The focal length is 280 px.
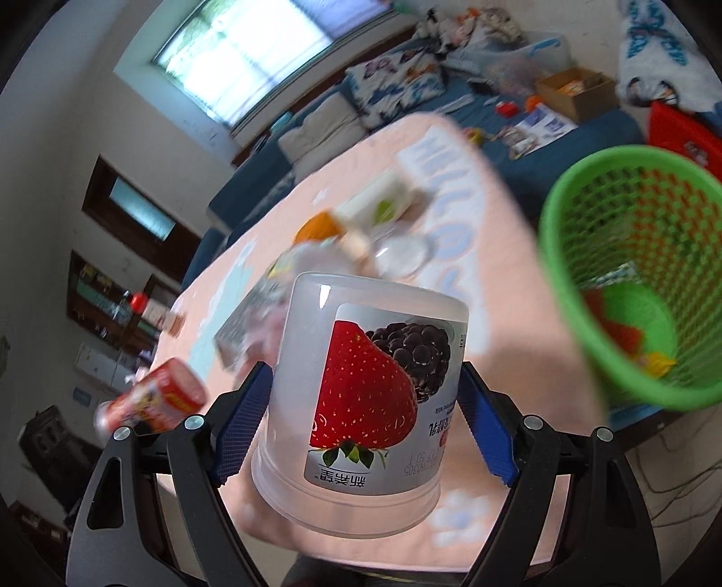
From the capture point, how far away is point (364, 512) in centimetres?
8.2

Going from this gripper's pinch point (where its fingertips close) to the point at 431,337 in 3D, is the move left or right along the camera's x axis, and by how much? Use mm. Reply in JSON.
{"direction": "right", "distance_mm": 22}

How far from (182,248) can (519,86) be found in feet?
10.993

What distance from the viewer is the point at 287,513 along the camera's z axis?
8.4 centimetres

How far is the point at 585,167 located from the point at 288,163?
203.6 centimetres

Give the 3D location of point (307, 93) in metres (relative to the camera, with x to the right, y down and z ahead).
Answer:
(-0.469, -1.638, 1.847)

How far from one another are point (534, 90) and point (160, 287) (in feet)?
12.887

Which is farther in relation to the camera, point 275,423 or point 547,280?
point 547,280

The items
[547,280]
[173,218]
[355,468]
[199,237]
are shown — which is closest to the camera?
[355,468]

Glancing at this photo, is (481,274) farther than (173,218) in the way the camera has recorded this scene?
No

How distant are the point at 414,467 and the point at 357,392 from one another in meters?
0.041

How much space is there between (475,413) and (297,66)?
291.8 centimetres

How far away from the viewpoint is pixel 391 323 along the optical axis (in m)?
0.093

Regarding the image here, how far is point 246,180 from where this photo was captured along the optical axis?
1.948m

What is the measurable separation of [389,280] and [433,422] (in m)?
0.221

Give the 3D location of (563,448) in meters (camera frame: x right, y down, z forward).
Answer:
(0.066, 0.052, 0.063)

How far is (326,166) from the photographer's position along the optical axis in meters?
0.656

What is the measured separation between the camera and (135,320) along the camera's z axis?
108.60 inches

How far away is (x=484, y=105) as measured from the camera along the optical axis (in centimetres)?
92.9

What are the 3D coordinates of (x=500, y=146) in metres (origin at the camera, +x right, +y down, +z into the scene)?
(0.449, -0.476, 0.751)

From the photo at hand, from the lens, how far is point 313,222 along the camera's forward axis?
41.5 cm

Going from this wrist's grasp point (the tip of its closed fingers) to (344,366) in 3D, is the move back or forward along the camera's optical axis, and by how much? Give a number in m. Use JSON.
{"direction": "back", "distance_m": 0.039}

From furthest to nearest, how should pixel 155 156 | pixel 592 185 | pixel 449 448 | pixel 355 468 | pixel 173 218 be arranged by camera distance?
pixel 173 218 → pixel 155 156 → pixel 592 185 → pixel 449 448 → pixel 355 468

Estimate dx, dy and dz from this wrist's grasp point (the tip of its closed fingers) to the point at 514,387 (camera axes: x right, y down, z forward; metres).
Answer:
(0.107, 0.033, 0.041)

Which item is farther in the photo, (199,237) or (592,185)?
(199,237)

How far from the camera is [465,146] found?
0.361m

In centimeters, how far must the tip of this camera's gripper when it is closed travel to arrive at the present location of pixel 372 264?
20.9
